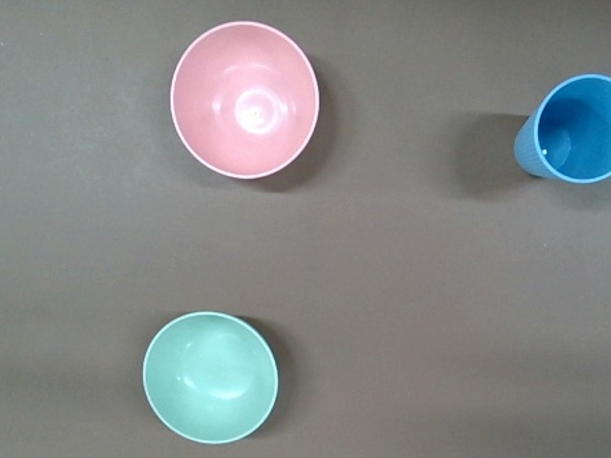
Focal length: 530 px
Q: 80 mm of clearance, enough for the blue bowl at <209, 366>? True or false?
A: False
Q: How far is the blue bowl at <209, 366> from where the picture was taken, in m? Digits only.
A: 0.577
